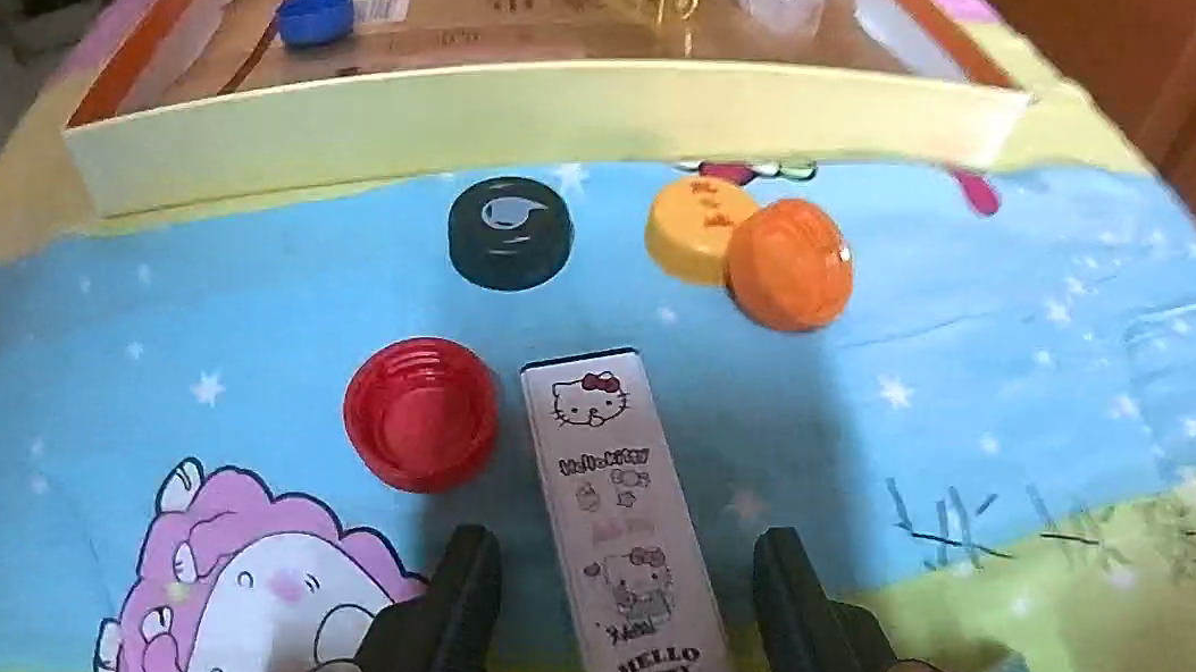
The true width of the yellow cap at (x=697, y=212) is 0.9 in.
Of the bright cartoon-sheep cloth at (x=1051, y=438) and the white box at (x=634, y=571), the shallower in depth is the white box.
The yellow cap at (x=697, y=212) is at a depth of 6.7 in.
